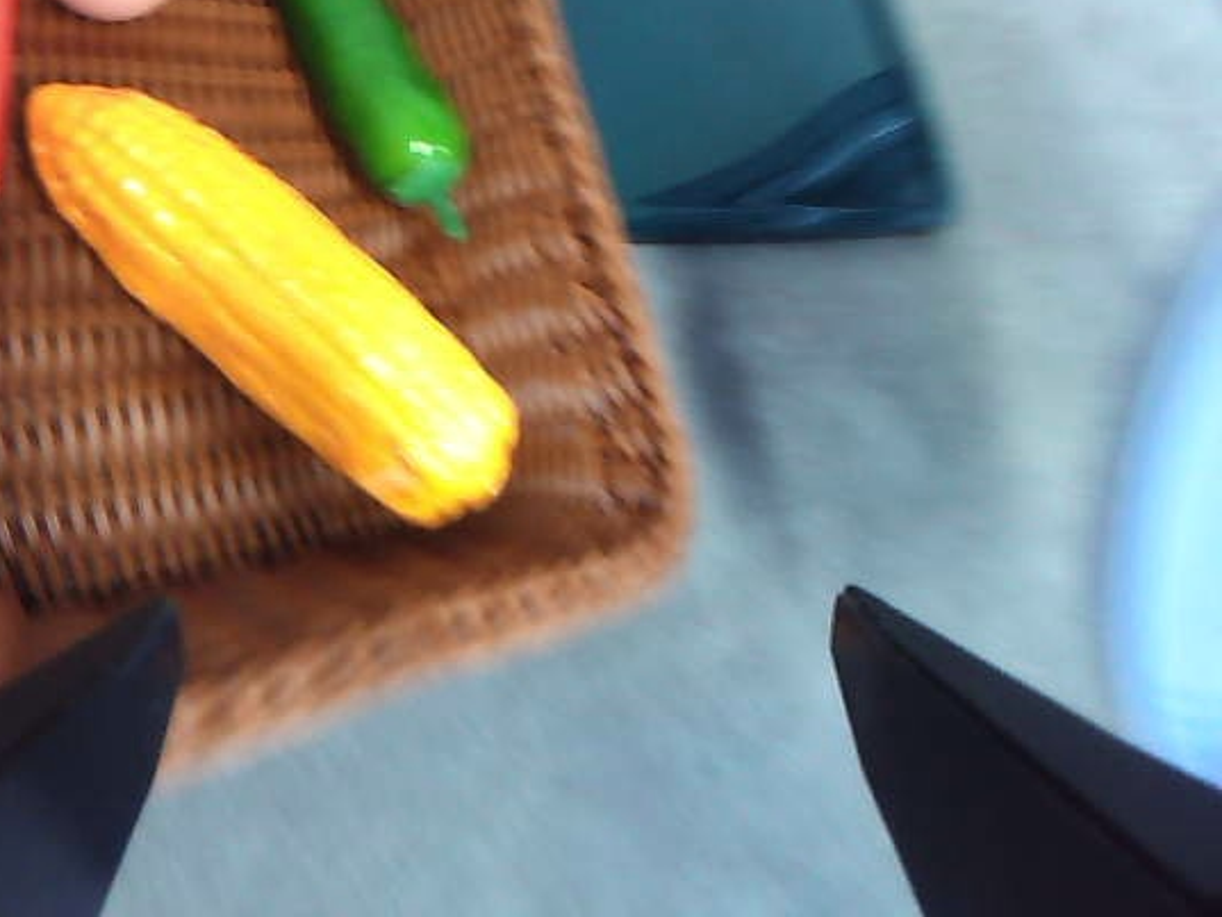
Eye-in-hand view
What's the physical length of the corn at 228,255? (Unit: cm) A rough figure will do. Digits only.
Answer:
14
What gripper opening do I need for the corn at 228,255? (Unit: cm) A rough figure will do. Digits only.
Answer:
4
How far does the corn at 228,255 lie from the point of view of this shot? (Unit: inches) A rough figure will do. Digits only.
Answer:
9
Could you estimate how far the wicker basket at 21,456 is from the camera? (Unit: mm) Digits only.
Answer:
241
